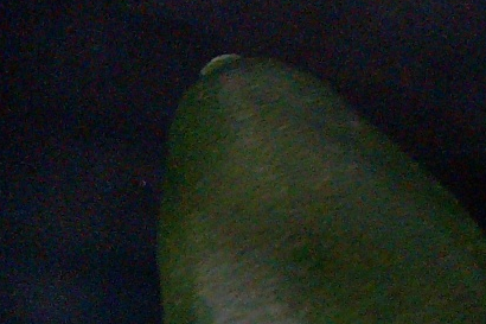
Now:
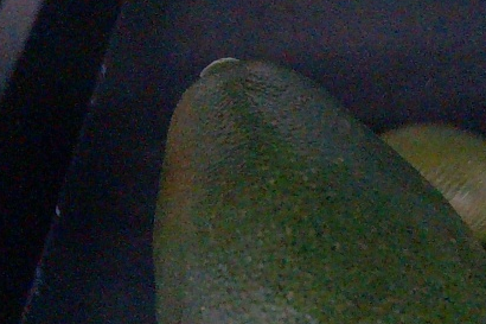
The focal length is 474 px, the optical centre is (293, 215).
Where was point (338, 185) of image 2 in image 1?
moved
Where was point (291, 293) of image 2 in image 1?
moved
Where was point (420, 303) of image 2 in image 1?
on the gripper
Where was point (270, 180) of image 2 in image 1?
moved
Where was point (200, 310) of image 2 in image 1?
on the gripper
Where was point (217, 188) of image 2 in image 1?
moved
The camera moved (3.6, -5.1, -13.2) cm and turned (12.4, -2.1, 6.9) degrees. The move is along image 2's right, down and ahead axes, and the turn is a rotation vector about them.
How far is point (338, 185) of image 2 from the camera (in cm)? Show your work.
Same point in image 1: it moved, so can't triangulate
Depth ≈ 6.6 cm
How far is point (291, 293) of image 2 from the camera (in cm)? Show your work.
Same point in image 1: it moved, so can't triangulate
Depth ≈ 5.9 cm
